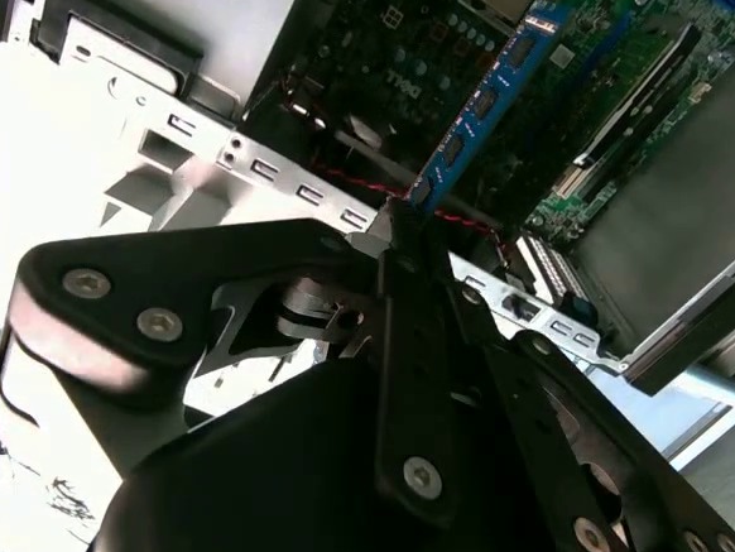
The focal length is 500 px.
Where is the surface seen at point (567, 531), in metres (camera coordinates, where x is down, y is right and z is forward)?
(0.035, 0.027, 0.068)

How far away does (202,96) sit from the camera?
0.209m

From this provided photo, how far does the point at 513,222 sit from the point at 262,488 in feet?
0.941

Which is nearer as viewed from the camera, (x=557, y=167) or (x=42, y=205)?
(x=557, y=167)

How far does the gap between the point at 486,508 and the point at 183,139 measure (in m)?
0.188

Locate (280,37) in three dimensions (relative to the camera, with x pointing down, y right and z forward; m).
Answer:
(-0.102, -0.037, 0.212)

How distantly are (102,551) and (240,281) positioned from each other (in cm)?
5.0

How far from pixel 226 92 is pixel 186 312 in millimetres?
156

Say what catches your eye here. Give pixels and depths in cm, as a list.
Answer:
- motherboard (601, 46): 32.0 cm
- perforated wall (286, 185): 21.7 cm

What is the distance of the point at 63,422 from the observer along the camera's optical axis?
75mm

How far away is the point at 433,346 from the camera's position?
0.096 metres

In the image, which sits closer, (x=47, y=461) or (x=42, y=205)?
(x=47, y=461)

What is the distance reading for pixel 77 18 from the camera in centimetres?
18.7

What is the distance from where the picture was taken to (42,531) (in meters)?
1.920

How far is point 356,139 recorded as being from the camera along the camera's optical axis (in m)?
0.222

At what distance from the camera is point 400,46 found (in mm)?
326

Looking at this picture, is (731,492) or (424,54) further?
(731,492)

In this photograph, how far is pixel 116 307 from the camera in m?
0.076
